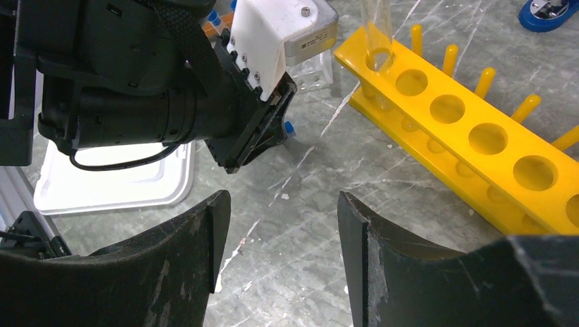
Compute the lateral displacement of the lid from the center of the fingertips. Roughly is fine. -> I need to move sideways to line up with the lid, and the move is 319 millimeters left.
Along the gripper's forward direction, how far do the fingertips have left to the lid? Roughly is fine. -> Measured along the approach axis, the fingertips are short of the lid by 161 millimeters.
